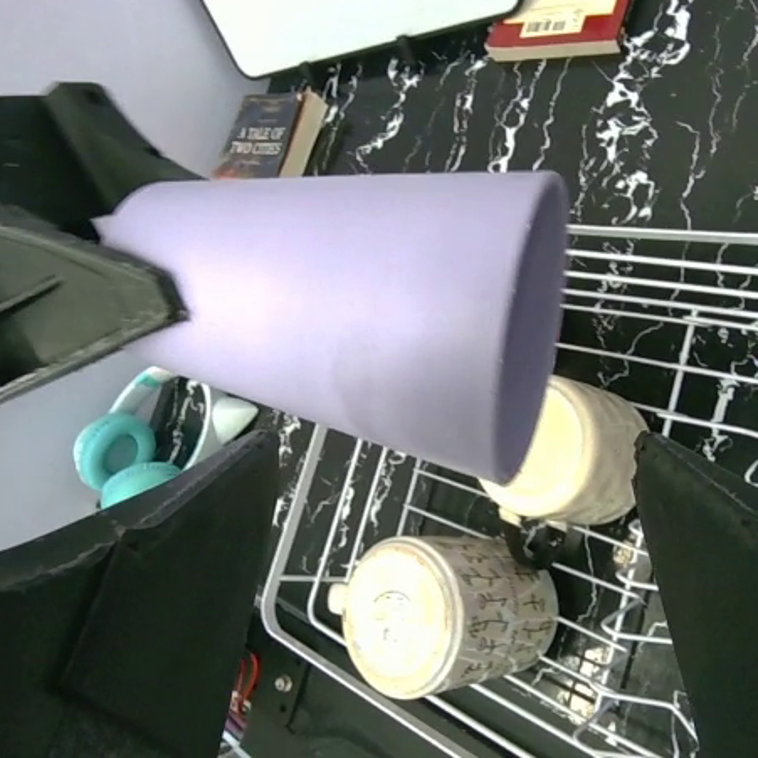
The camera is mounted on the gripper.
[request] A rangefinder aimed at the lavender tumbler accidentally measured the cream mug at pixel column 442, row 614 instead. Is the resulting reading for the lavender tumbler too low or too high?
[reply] too high
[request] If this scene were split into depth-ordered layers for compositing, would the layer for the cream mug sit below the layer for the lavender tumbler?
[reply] yes
